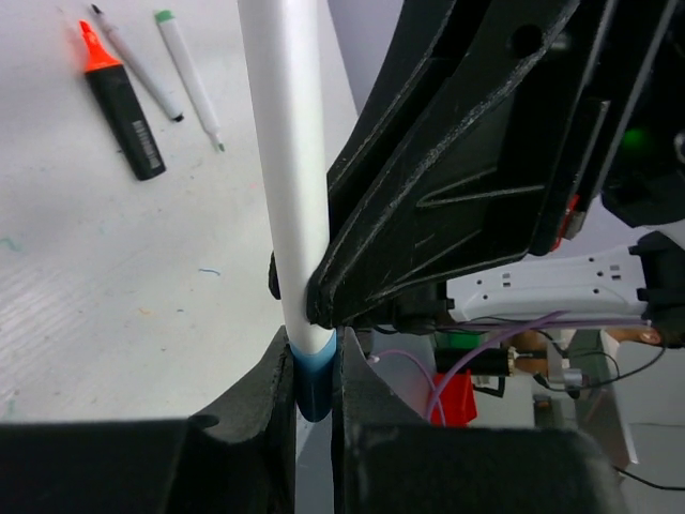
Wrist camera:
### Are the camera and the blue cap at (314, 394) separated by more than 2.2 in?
Yes.

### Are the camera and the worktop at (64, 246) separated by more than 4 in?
Yes.

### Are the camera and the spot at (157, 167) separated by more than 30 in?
No.

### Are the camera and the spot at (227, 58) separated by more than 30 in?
No.

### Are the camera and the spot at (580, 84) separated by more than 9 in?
No.

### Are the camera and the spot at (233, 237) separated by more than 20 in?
No.

